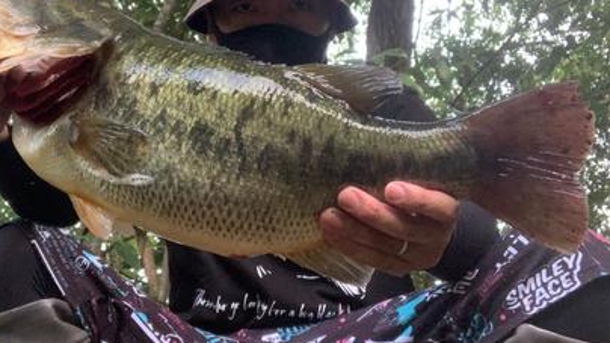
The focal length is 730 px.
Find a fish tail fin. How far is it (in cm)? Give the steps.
Position in the image: (536, 163)
Opposite edges: (529, 92), (545, 245)
Size in pixels = √((545 - 529)² + (245 - 92)²) = 154 px
Actual size ≈ 14.1 cm
Distance = focal length × actual size / size in pixels = 730 × 14.1 / 154 = 66.8 cm
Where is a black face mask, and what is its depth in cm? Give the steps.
Position in the image: (277, 44)
Opposite edges: (215, 37), (326, 49)
Size in pixels = √((326 - 215)² + (49 - 37)²) = 112 px
Actual size ≈ 15.4 cm
Distance = focal length × actual size / size in pixels = 730 × 15.4 / 112 = 100.4 cm
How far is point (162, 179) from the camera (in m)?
0.670
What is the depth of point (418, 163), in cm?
68.8
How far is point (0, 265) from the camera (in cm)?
77.6
